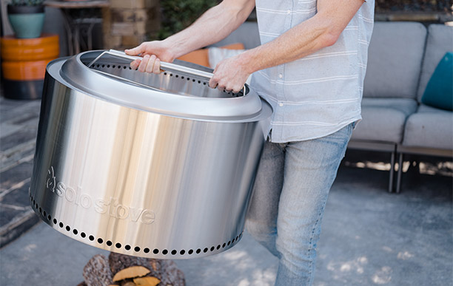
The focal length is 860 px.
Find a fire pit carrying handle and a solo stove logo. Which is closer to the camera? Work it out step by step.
Fire pit carrying handle: pixel (162, 66), depth: about 278.6 cm
Solo stove logo: pixel (98, 202), depth: about 242.4 cm
Comparison: 242.4 < 278.6
Answer: solo stove logo
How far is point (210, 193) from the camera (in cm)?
248.0
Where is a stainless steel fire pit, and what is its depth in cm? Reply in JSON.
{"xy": [145, 157], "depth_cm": 238.2}
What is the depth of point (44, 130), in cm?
254.6
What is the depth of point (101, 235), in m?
2.45
